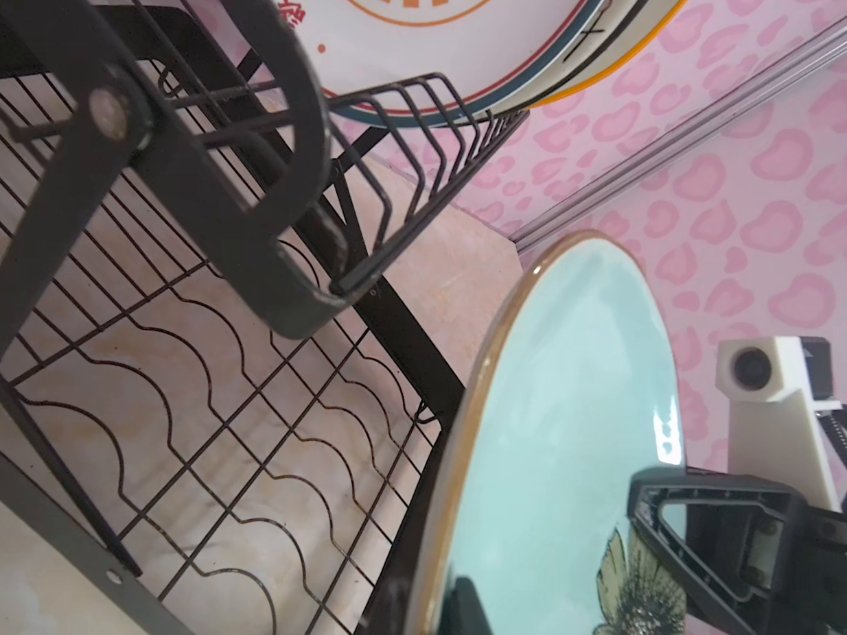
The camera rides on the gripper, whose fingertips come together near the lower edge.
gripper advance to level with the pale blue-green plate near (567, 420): 6.1 centimetres
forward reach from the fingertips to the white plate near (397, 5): 16.2 centimetres
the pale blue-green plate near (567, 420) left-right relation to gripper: right
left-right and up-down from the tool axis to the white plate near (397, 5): left: 0.8 centimetres / up: 11.9 centimetres
